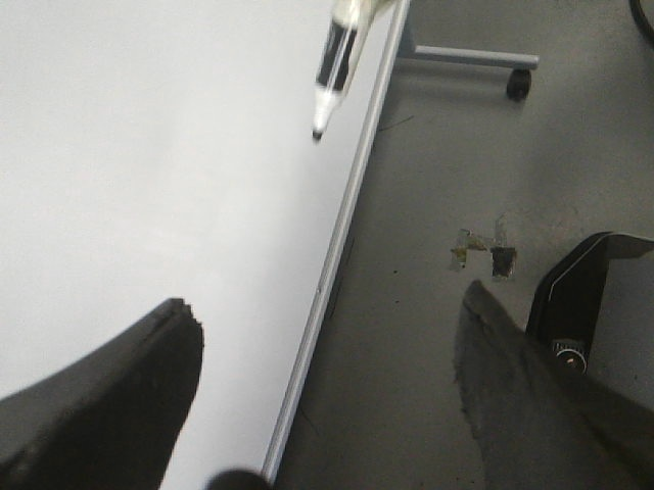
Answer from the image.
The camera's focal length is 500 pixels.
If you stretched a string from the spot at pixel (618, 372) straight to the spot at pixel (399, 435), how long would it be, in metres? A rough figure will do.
About 0.48 m
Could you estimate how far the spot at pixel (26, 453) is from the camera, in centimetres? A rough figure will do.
About 6 cm
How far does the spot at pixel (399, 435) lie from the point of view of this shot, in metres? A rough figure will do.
About 1.05 m
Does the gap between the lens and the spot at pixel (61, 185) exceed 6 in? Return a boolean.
True
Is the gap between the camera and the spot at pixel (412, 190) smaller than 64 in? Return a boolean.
True
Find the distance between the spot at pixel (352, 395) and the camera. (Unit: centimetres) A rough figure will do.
About 109 cm
